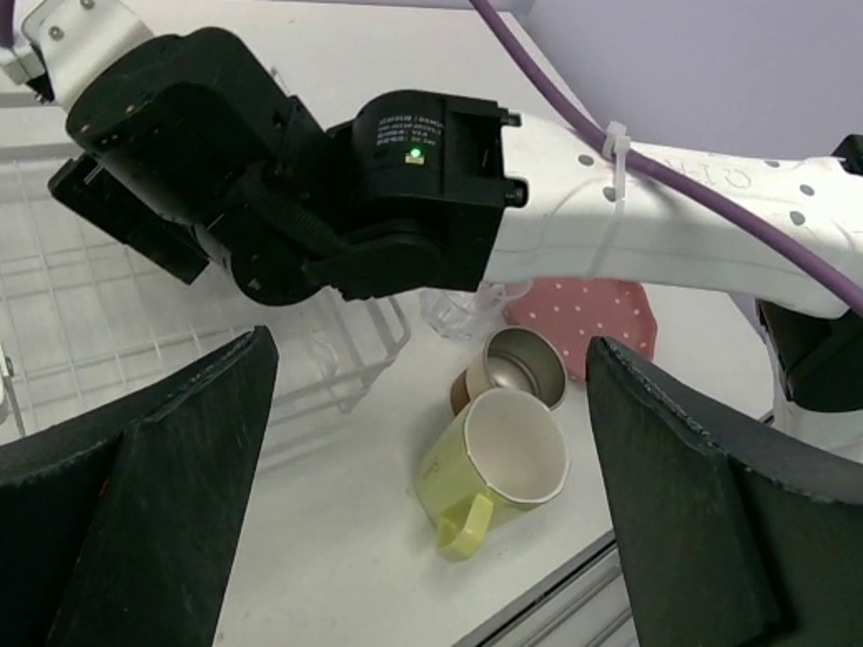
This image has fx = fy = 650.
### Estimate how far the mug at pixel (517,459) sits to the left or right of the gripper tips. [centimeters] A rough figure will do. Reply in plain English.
The arm's lateral step to align the jaws with the mug at pixel (517,459) is 5cm right.

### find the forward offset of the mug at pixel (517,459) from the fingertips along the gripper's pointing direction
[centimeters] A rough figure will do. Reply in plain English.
Moving straight along its axis, the tool tip reaches the level of the mug at pixel (517,459) after 12cm.

